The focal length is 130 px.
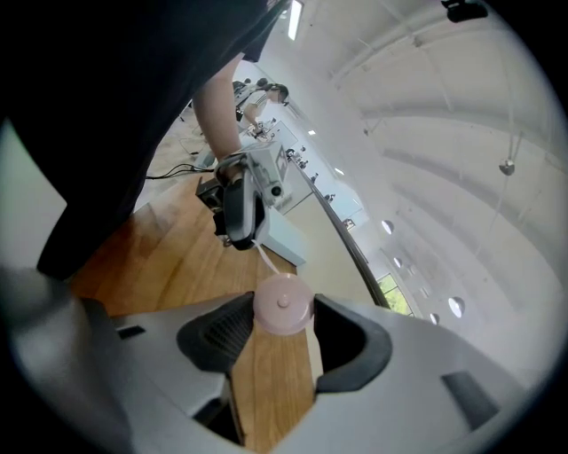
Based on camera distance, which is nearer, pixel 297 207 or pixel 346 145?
pixel 297 207

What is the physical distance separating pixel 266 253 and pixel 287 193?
0.765 metres

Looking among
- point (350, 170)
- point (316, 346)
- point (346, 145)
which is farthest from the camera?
point (350, 170)

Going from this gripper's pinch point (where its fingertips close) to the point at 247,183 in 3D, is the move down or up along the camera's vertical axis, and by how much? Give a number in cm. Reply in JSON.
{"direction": "up", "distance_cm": 10.6}

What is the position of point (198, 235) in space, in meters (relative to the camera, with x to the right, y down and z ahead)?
(-0.241, 0.026, 0.326)

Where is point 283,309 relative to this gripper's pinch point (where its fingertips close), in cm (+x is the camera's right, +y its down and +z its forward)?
(0.5, 1.2, -1.2)

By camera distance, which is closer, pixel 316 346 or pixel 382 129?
pixel 316 346

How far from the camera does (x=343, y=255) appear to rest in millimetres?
509

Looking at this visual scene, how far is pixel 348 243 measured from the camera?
53.5 centimetres

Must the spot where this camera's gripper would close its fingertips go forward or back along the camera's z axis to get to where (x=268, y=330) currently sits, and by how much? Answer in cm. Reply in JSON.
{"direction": "back", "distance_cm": 1.8}

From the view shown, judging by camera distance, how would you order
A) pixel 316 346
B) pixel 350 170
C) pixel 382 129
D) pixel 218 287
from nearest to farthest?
pixel 218 287, pixel 316 346, pixel 382 129, pixel 350 170

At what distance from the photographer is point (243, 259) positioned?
16.15 inches

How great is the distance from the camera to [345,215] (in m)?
5.443

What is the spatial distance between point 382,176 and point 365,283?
16.278 ft

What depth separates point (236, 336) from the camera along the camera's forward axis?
7.0 cm

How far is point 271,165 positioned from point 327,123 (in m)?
4.178

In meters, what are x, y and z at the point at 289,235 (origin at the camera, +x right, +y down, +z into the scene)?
(0.015, 0.047, 0.654)

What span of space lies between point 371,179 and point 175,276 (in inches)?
202.86

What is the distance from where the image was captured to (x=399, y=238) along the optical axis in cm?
443.6

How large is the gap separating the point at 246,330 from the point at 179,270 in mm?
253

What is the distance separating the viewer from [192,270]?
0.259 m

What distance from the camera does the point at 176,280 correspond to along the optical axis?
0.216 m

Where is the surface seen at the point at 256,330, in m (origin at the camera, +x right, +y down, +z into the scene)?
(-0.078, 0.265, 0.284)

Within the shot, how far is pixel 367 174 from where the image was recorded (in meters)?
3.877

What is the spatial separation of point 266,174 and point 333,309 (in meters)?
0.195

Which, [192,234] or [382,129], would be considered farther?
[382,129]

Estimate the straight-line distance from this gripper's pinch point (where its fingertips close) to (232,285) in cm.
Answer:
27.4
